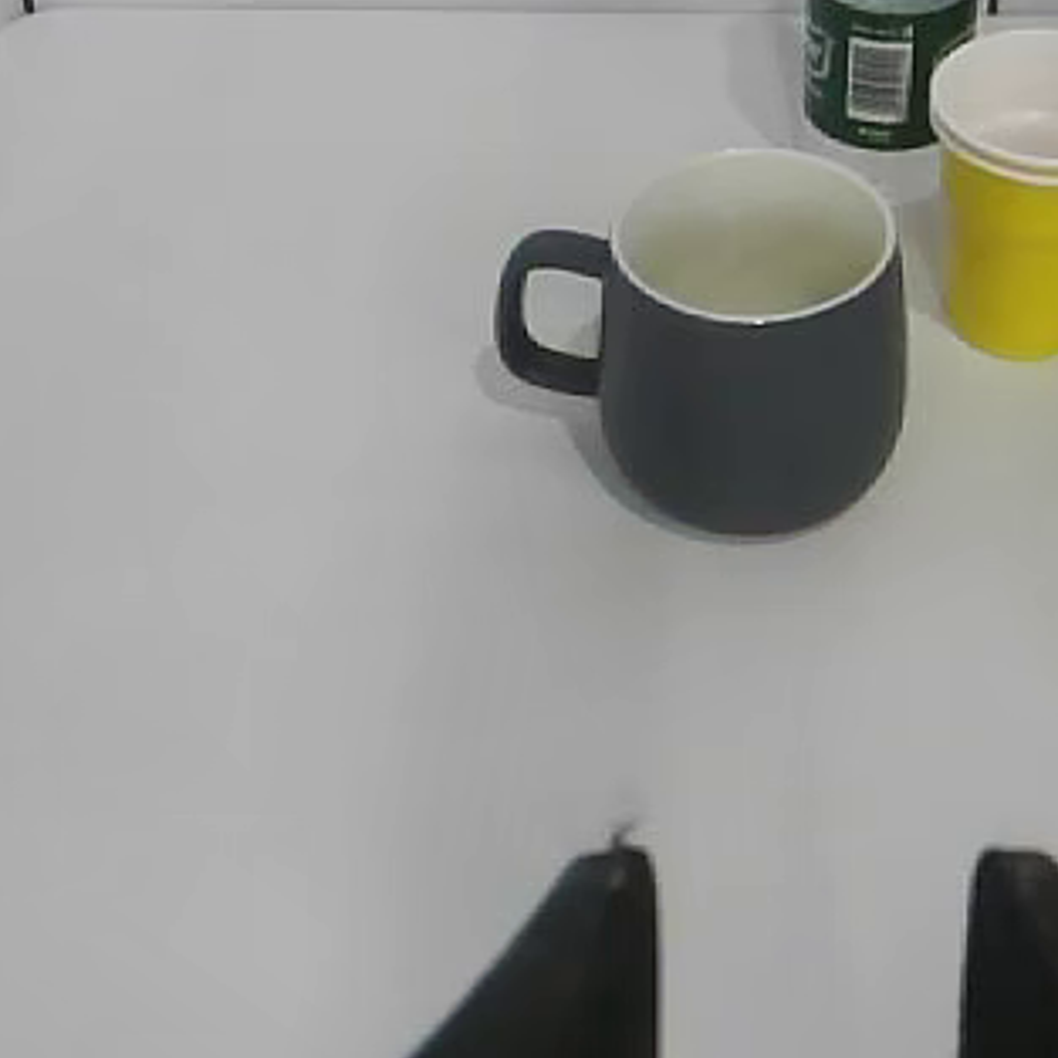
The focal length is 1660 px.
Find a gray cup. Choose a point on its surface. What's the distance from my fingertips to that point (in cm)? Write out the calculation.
Where the fingertips would meet: at (805, 1019), depth ≈ 12.0 cm
Gray cup: at (755, 343), depth ≈ 42.4 cm
Forward = object depth - fingertip depth = 42.4 - 12.0 = 30.4 cm
Right of the fingertips ≈ -0.6 cm
Down from the fingertips ≈ -8.3 cm
Total distance = sqrt(forward^2 + right^2 + down^2) = sqrt(30.4^2 + (-0.6)^2 + (-8.3)^2) = 31.5 cm
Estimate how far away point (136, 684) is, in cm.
44.3
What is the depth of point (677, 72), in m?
0.662
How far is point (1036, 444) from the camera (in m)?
0.515
